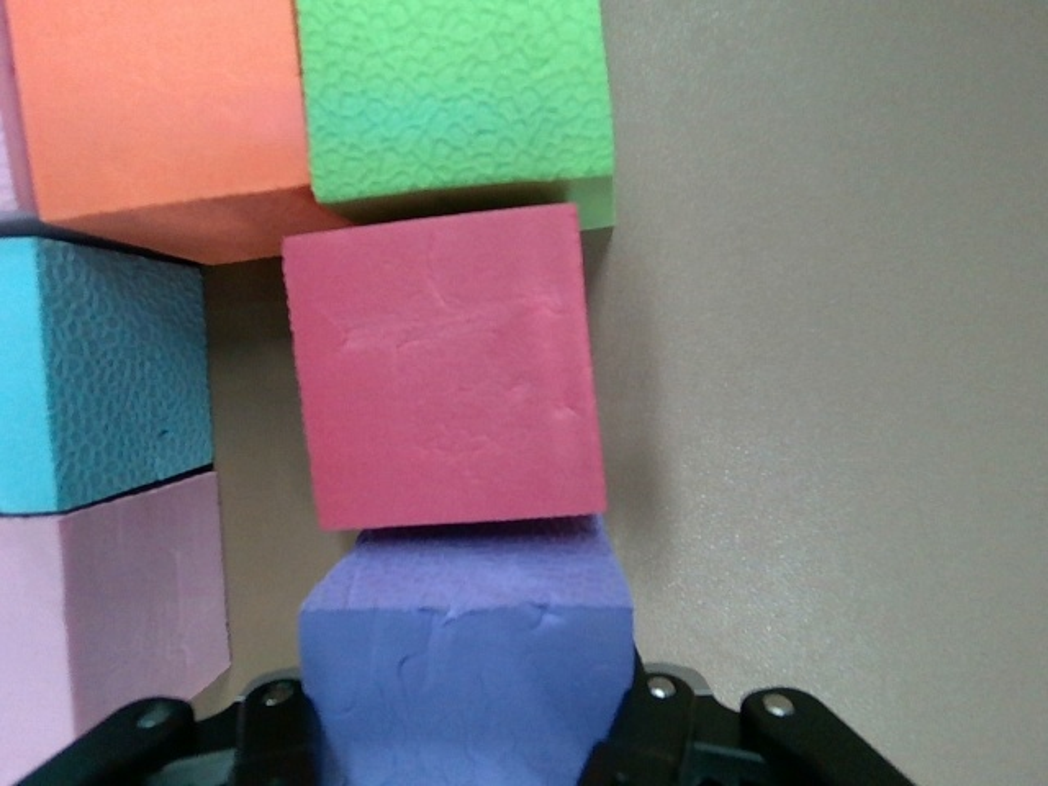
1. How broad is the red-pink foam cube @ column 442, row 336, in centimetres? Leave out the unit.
5.6
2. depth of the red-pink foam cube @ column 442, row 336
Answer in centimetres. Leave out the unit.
12.0
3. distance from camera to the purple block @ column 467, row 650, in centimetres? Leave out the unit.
10.9
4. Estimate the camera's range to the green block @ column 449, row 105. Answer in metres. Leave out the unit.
0.117
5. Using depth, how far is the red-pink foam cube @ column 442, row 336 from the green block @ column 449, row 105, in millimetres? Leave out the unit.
43
